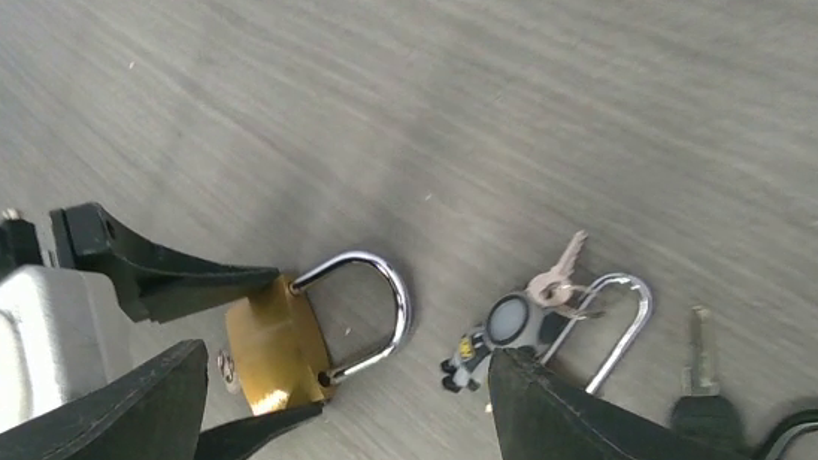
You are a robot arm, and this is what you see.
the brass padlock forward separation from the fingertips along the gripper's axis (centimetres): 8
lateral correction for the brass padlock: left
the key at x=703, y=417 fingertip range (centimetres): 13
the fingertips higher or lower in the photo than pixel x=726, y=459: higher
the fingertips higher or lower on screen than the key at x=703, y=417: higher
